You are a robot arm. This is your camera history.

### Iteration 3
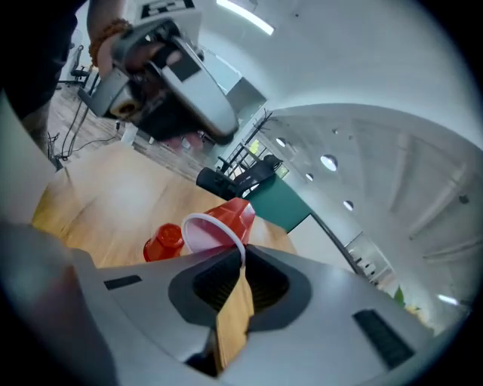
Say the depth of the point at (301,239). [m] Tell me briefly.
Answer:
Depth: 0.63 metres.
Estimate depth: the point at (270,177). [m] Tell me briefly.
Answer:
1.21 metres from the camera.

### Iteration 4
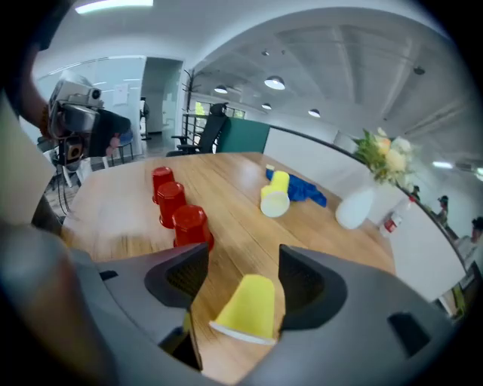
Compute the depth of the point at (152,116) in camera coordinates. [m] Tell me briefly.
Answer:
3.10 metres or so.
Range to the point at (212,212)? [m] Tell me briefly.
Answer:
About 0.27 metres.
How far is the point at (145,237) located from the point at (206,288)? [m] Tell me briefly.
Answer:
0.15 metres
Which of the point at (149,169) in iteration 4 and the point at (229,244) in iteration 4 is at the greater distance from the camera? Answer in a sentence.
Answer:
The more distant is the point at (149,169) in iteration 4.
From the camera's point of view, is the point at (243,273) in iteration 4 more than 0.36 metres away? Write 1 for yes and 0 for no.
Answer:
0

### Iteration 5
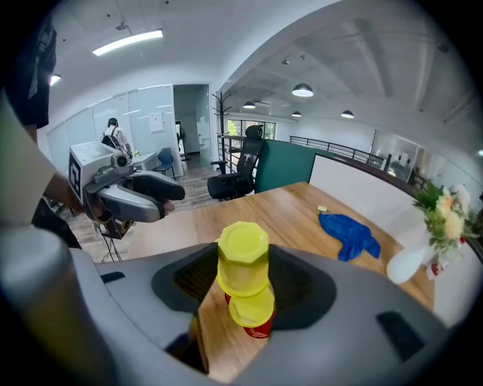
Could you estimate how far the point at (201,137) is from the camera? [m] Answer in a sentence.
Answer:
I'd estimate 3.18 metres.
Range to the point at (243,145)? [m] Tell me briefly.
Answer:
1.44 metres, roughly.
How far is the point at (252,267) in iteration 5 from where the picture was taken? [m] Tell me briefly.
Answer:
Somewhere near 0.09 metres.
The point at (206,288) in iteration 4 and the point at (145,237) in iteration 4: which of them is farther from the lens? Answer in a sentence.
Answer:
It would be the point at (145,237) in iteration 4.
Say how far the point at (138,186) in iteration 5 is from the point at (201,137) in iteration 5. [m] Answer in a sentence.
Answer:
It's about 3.62 metres.
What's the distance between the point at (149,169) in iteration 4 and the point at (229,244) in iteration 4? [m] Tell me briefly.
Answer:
Approximately 0.40 metres.
